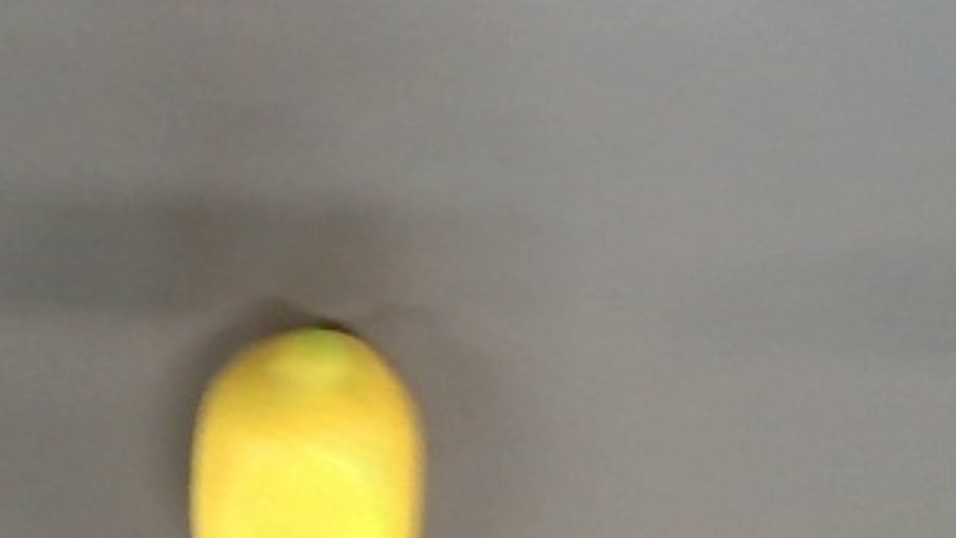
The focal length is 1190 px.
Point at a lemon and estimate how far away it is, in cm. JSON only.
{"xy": [310, 484], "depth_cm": 28.8}
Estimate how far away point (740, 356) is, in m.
0.335
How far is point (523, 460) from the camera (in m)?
0.349
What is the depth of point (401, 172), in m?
0.323
